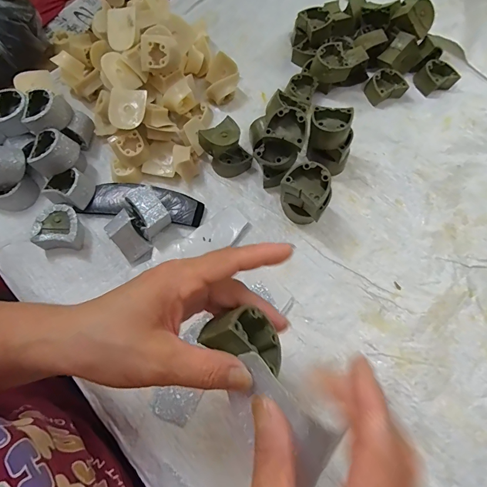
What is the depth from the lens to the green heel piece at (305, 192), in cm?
37.9
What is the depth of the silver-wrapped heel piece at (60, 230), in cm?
40.3
